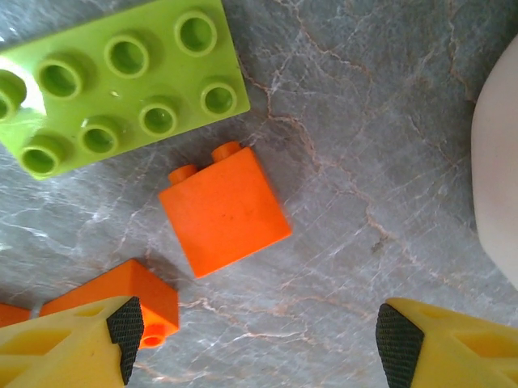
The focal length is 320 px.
### Picture a shutter sliding up over the image from the bottom. Which gets covered first: the big green brick @ x=121, y=81 or the orange square brick @ x=224, y=208?
The orange square brick

### If the camera were pointing due south, would the orange square brick @ x=224, y=208 be west or east of the big green brick @ x=121, y=81?
West

### Scanning the photo bottom row first and moving up, which gets encountered later, the big green brick @ x=121, y=81 or the orange square brick @ x=224, y=208?
The big green brick

### If the big green brick @ x=121, y=81 is dragged toward the orange square brick @ x=224, y=208, which side of the big green brick @ x=121, y=81 trails, left or right?
Left

